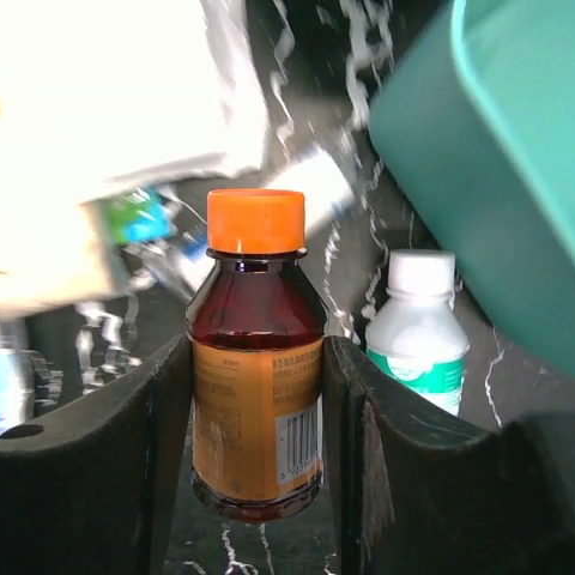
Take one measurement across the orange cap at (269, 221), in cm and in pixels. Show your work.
Real size ~ 2.5 cm
Edge pixels: (209, 221), (303, 221)
Size in the image = 303 - 209 = 94 px
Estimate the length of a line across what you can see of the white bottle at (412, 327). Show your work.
Real size ~ 4.1 cm
Edge pixels: (371, 322), (465, 335)
Size in the image = sqrt((465 - 371)**2 + (335 - 322)**2) = 95 px
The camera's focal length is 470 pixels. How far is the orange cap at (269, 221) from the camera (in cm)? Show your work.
Depth = focal length * real size / size in the image = 470 * 2.5 / 94 = 12.5 cm
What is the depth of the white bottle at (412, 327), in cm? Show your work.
Depth = focal length * real size / size in the image = 470 * 4.1 / 95 = 20.3 cm
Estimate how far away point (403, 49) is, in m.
0.221
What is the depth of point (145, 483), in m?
0.091
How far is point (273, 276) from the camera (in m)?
0.125
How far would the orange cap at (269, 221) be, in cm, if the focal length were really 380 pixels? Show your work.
Depth = focal length * real size / size in the image = 380 * 2.5 / 94 = 10.1 cm
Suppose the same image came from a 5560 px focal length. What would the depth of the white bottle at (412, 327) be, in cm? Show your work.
Depth = focal length * real size / size in the image = 5560 * 4.1 / 95 = 240.0 cm
